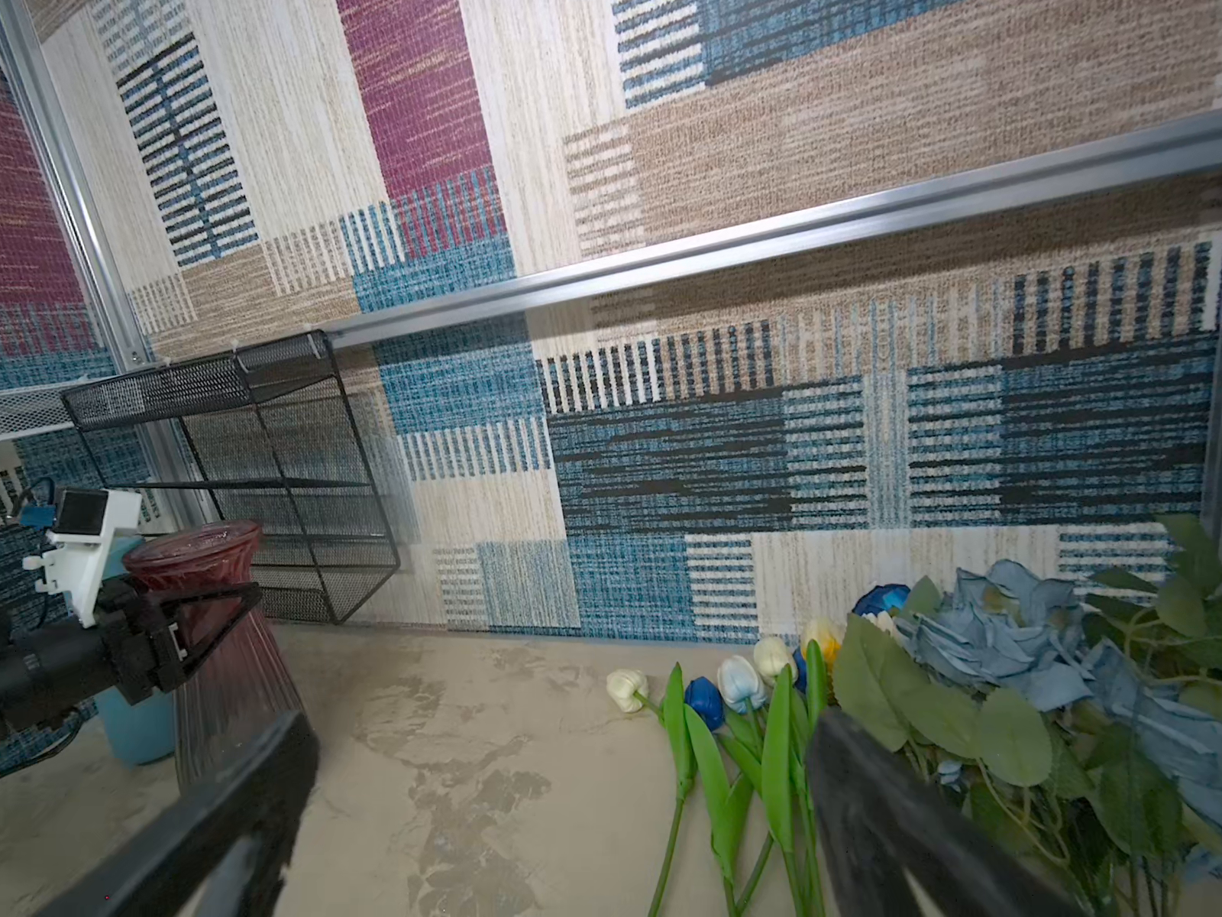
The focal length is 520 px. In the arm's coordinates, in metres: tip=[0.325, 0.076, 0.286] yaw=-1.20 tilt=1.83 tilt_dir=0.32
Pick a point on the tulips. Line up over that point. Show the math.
Tulips: pixel (739, 682)
Spot straight below the gripper: below the image
Offset right in the image ≈ 0.116 m
Offset up in the image ≈ 0.300 m
Image right, in the arm's axes = (cos(yaw), sin(yaw)) = (cos(-1.20), sin(-1.20)) = (0.362, -0.932)
Image up, in the arm's axes = (-sin(yaw), cos(yaw)) = (0.932, 0.362)
Move = offset right · image right + offset up · image up = 0.116 · (0.362, -0.932) + 0.300 · (0.932, 0.362) = (0.322, 0.000) m
Goal = tip + move = (0.325, 0.076) + (0.322, 0.000) = (0.647, 0.076) m
Distance to move = √(0.322² + 0.000²) = 0.322 m
Lined up already (within 0.02 m)? 0.322 ≥ 0.02, so no
